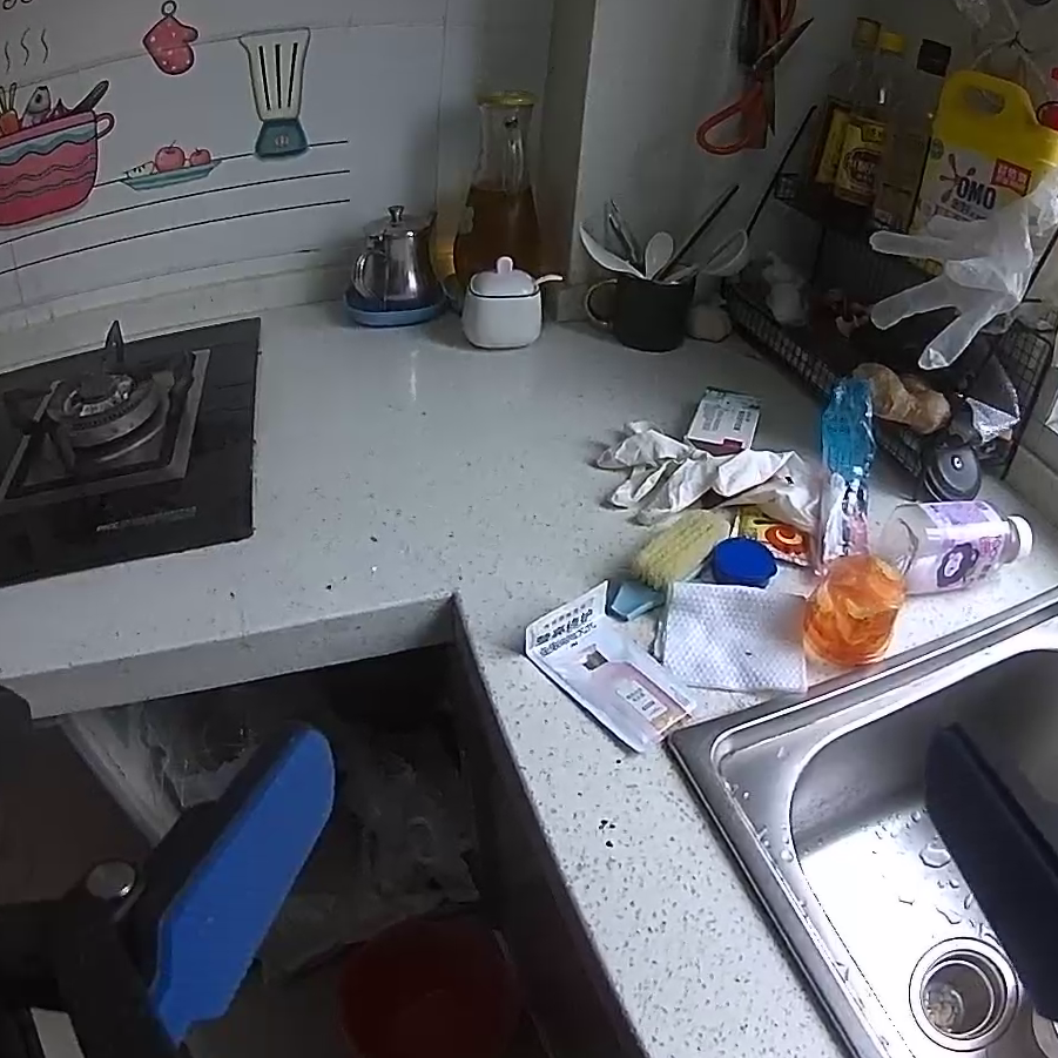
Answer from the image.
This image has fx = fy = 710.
### To set a cup down as far from the crumpled white paper tissue at pixel x=732, y=642 as possible, which side of the image should it go on, right or left?
left

### To hold on to the steel sink at pixel x=741, y=742 for as long as possible while panning, which way should the camera go, left or right?
right

